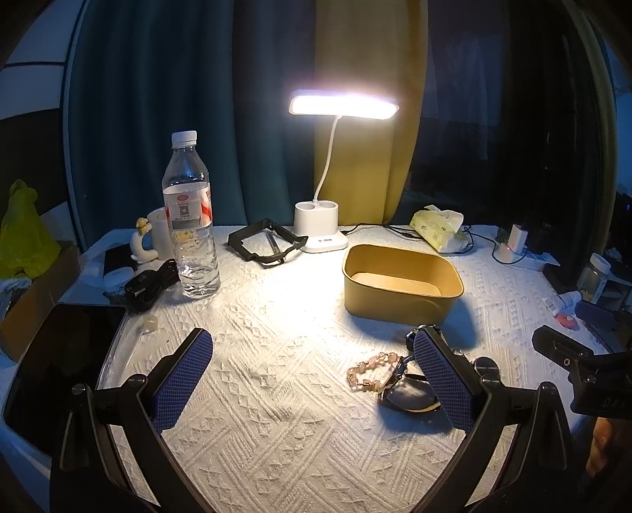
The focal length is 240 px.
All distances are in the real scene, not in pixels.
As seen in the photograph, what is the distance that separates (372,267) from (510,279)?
313 mm

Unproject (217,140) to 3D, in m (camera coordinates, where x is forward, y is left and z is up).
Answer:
(0.430, 0.197, 0.240)

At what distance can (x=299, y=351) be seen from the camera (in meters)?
0.252

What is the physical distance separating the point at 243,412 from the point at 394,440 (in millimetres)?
137

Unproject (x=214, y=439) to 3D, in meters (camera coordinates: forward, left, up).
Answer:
(0.152, 0.084, -0.155)

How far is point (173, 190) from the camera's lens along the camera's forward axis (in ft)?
0.786

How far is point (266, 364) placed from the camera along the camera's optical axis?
231 mm

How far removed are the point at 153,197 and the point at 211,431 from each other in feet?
1.672

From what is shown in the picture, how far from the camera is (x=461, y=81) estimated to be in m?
0.473

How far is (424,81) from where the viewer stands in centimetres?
36.9

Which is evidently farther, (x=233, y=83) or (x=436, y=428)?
(x=233, y=83)

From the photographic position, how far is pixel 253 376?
0.712 feet

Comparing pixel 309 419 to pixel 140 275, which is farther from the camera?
pixel 140 275

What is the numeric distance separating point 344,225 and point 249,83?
0.389m

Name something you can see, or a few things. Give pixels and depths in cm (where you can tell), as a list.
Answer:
- lit desk lamp (320, 233): 48.6 cm
- water bottle (192, 221)
- tablet (59, 363)
- yellow box (401, 284)
- pink bead bracelet (367, 369)

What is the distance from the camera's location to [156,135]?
0.395 m

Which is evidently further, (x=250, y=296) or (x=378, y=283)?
(x=378, y=283)

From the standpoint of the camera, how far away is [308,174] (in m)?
0.524
